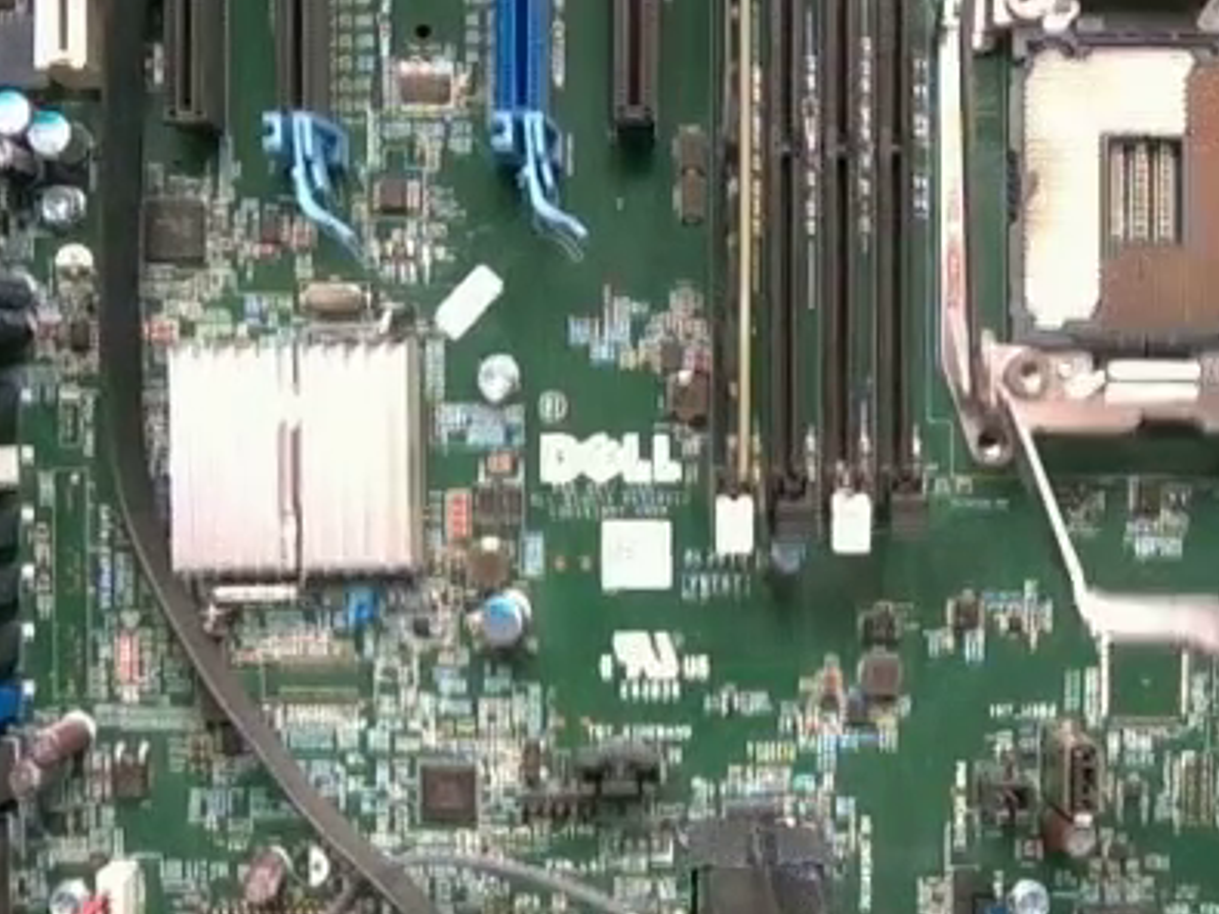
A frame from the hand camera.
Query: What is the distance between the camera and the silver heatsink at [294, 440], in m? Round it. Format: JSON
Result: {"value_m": 0.22}
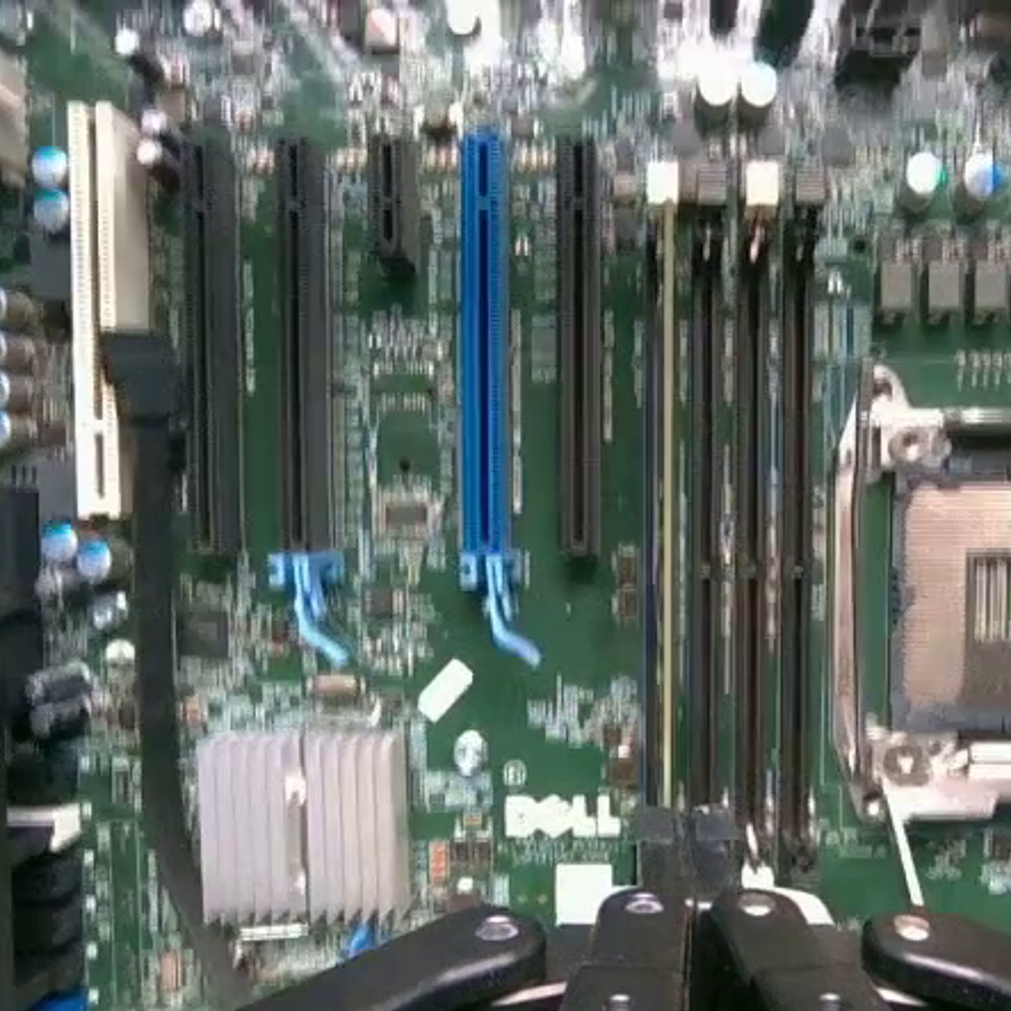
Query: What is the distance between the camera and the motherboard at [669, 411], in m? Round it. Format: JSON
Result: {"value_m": 0.20}
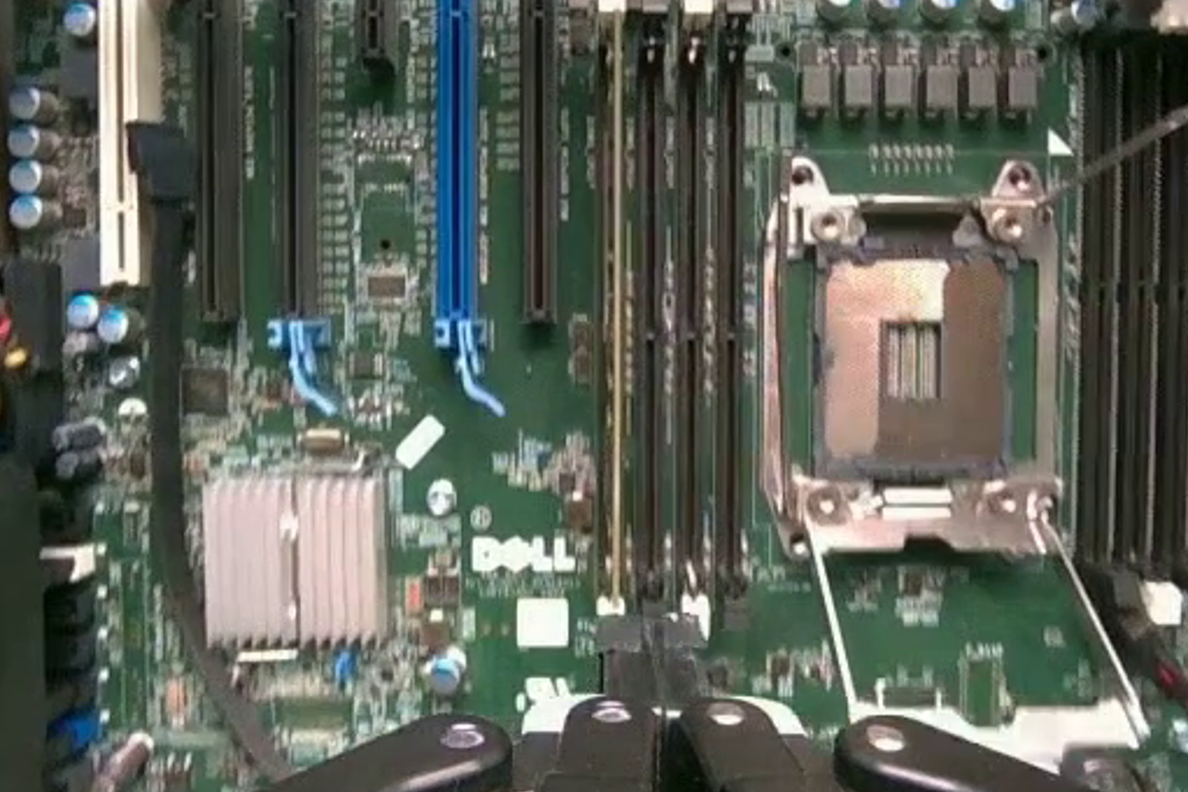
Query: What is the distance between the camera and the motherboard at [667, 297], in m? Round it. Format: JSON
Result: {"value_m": 0.24}
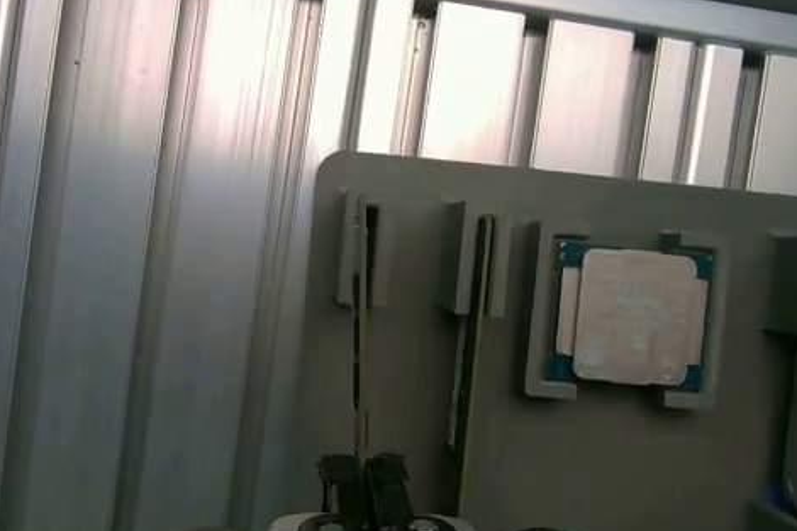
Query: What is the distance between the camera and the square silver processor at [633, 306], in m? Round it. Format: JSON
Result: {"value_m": 0.22}
